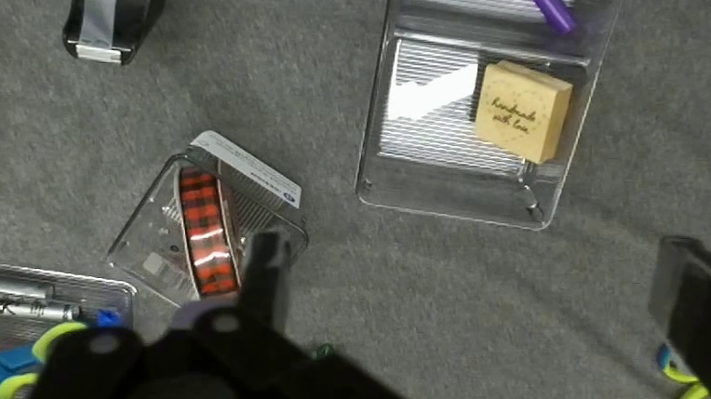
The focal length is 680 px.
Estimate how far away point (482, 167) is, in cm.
48.4
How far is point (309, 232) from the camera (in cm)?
51.7
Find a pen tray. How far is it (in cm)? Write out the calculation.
Location: (463, 17)
Edges: (388, 3), (608, 42)
Size in the image = sqrt((608 - 388)^2 + (42 - 3)^2) = 223 px
Physical size ≈ 14.1 cm
Distance = focal length * physical size / size in the image = 680 * 14.1 / 223 = 43.0 cm
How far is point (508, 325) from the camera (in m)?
0.55
